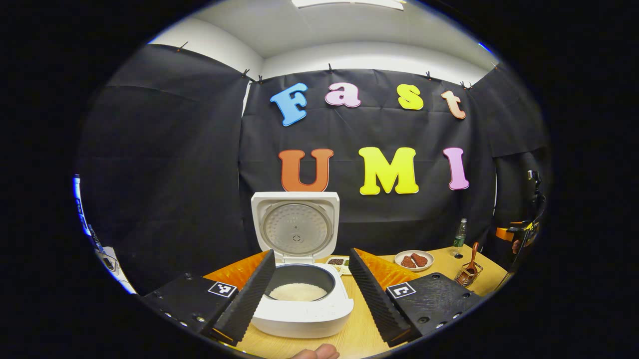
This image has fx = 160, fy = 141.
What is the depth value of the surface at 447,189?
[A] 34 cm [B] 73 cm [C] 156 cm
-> [B]
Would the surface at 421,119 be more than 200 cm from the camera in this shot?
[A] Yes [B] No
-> [B]
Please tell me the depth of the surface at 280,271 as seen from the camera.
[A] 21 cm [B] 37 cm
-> [B]
